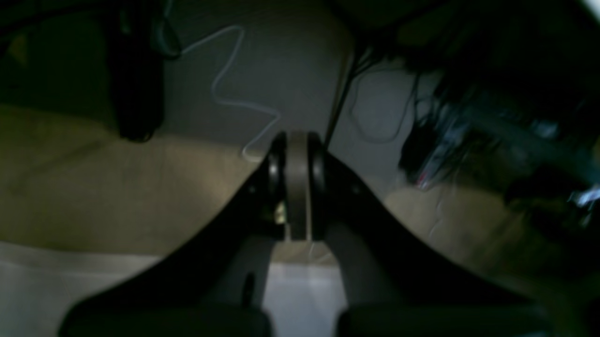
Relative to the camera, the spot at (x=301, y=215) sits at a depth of 9.5 cm.
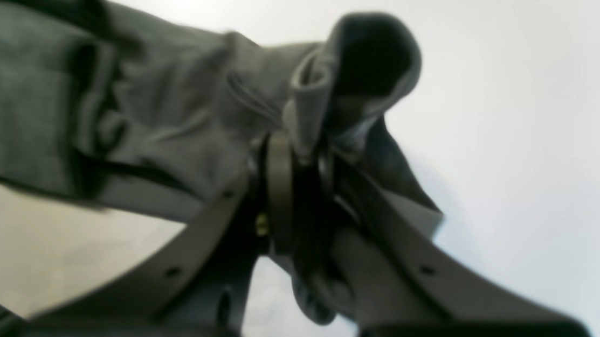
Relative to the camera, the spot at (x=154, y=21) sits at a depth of 20.4 cm.
